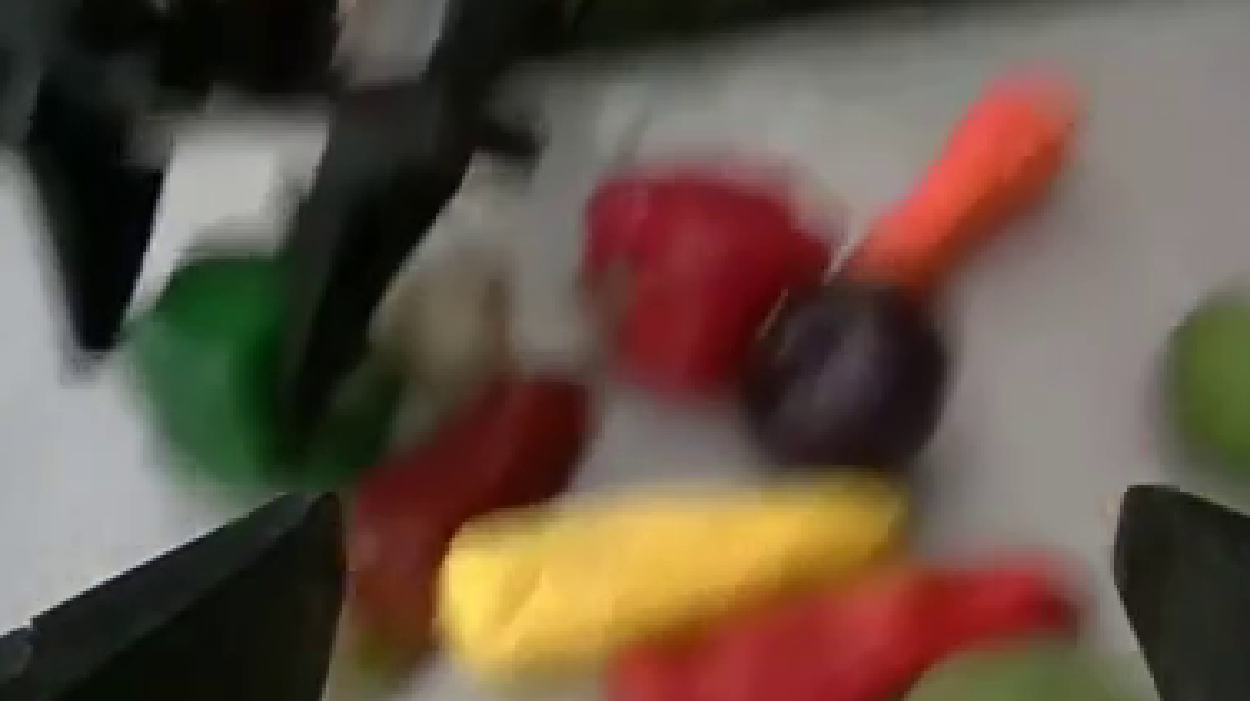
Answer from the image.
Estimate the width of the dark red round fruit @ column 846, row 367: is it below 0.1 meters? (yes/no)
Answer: Yes
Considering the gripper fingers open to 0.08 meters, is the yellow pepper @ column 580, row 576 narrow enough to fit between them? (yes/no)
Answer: Yes
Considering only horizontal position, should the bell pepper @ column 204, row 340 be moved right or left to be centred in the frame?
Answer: right
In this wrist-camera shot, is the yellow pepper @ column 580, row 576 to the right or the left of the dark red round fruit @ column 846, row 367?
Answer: left
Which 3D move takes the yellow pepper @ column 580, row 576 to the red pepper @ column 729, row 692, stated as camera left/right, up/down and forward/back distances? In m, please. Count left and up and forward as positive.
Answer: [-0.035, -0.022, -0.021]
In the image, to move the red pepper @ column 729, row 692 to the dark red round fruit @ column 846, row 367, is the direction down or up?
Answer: up
